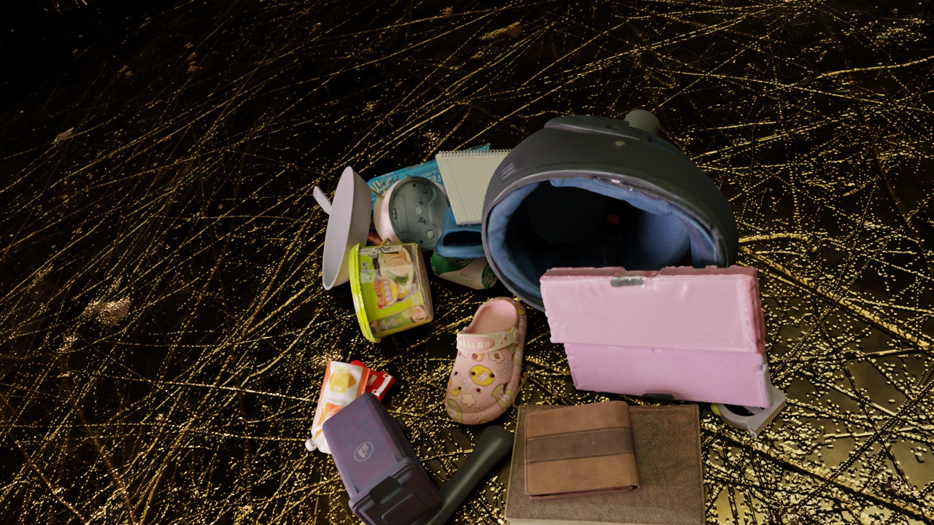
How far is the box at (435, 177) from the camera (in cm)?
116.6
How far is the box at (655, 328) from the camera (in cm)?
73.2
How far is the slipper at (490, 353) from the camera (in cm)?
87.4
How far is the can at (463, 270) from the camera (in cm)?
100.3
